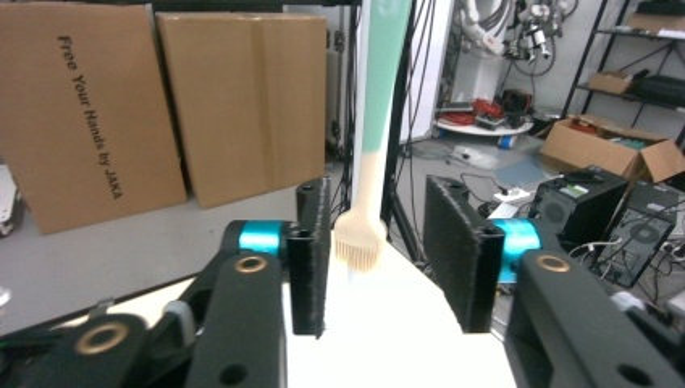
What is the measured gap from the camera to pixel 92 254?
4.759ft

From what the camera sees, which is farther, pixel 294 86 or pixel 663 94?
pixel 663 94

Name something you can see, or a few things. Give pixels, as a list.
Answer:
- green handle (380, 73)

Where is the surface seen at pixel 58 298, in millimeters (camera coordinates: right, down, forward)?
(-1018, 373, 1255)

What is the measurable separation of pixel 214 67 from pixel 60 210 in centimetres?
90.2

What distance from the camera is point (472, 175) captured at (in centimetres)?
223.9

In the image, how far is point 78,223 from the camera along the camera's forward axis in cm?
154.9

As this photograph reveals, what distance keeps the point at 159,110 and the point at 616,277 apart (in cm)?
204.1

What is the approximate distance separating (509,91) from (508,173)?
99.5 centimetres

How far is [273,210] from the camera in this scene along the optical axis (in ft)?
5.824

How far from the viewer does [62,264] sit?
4.584 feet

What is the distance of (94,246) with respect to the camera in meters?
1.489

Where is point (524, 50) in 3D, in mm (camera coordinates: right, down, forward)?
(1301, -1023, 2475)

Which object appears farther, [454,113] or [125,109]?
[454,113]

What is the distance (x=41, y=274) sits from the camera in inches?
53.11

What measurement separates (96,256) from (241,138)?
0.793m

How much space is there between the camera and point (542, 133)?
8.868 ft

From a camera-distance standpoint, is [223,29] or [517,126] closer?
[223,29]
